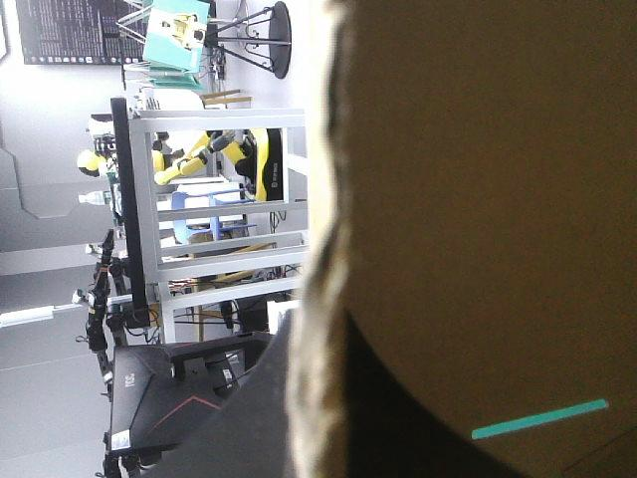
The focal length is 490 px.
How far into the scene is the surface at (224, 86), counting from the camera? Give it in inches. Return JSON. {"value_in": 201.4}
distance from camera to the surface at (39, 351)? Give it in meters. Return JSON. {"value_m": 3.921}
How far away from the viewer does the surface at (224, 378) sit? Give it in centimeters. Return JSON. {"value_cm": 208.8}
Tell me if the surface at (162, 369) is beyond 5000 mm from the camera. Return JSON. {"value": false}
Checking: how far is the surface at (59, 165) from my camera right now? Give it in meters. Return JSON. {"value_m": 4.532}
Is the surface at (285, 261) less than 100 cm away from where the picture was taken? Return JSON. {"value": false}
